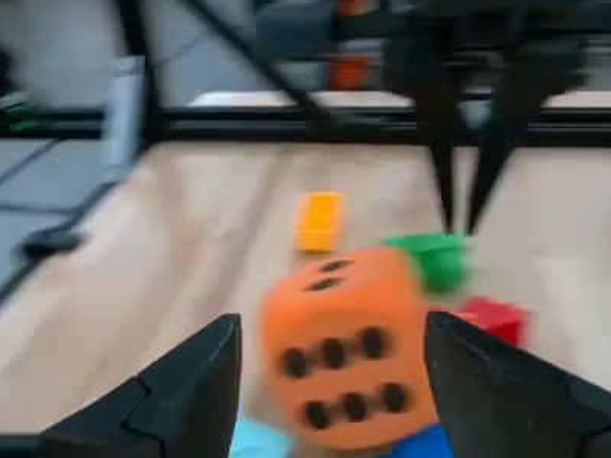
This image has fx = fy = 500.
- After a quarter turn clockwise of the image, which of the green block near (437, 250) or the blue block near (261, 444) lies closer to the left edge?
(A) the blue block
(B) the green block
- (A)
- From the camera's view, can you rule out the blue block near (261, 444) being to the right of the green block near (437, 250)?
(A) yes
(B) no
- (A)
- If you sort the green block near (437, 250) and the blue block near (261, 444) by negative x ascending, which is at index 0, the green block near (437, 250) or the blue block near (261, 444)?
(A) the green block
(B) the blue block
- (A)
